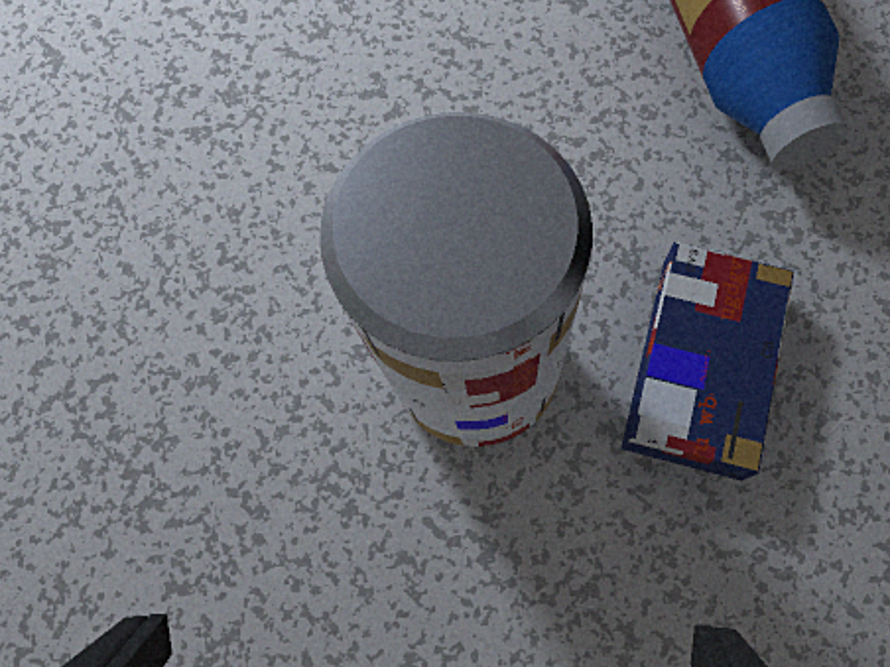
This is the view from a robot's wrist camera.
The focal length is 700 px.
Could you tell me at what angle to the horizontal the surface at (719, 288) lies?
0°
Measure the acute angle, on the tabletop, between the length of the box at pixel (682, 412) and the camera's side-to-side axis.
73°
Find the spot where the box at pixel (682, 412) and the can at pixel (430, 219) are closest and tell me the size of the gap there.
3 cm
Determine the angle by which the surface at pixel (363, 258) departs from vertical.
90°
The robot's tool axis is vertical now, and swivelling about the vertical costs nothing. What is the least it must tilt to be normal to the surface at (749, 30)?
38°
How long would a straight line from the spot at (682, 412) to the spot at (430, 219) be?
13 cm
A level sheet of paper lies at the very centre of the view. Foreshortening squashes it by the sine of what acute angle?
70°
